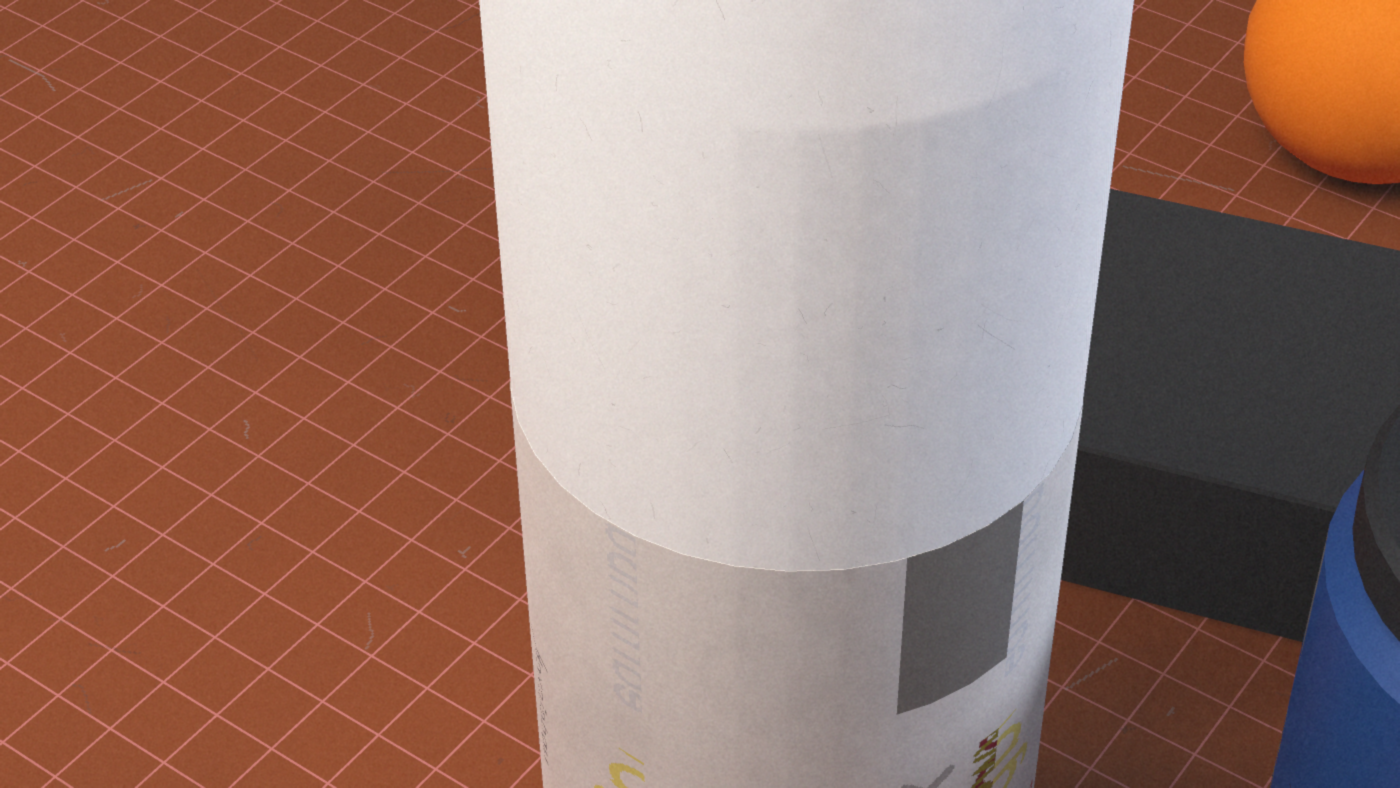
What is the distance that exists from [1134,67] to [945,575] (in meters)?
0.38

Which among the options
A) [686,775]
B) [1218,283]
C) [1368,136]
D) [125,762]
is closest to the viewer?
[686,775]

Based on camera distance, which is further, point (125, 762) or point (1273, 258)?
point (1273, 258)

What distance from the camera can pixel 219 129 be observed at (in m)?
0.69

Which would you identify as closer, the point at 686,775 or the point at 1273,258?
the point at 686,775

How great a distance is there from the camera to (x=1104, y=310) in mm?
568

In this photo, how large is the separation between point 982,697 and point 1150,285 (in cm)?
20.7

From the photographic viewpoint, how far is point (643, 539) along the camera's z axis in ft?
1.18

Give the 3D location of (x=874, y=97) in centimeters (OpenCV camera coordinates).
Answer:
(2.1, -3.6, 30.2)

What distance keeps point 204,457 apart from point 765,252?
30.9 centimetres

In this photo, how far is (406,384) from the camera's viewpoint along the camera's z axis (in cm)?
61.5

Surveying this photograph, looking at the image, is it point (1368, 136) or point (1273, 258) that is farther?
point (1368, 136)

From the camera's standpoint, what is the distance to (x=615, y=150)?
0.32m

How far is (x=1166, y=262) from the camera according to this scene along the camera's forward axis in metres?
0.58

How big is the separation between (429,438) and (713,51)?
12.20 inches

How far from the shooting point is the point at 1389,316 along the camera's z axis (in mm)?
566

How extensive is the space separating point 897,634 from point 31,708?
246mm

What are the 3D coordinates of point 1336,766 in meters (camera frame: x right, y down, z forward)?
(0.108, 0.063, 0.428)

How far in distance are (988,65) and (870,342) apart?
42 mm

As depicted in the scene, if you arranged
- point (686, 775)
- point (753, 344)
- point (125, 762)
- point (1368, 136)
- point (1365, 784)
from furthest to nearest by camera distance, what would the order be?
1. point (1368, 136)
2. point (125, 762)
3. point (1365, 784)
4. point (686, 775)
5. point (753, 344)

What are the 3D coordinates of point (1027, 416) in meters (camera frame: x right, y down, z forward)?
(0.046, 0.003, 0.353)

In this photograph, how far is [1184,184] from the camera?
0.67 metres

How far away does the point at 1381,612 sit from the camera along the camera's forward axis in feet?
1.34
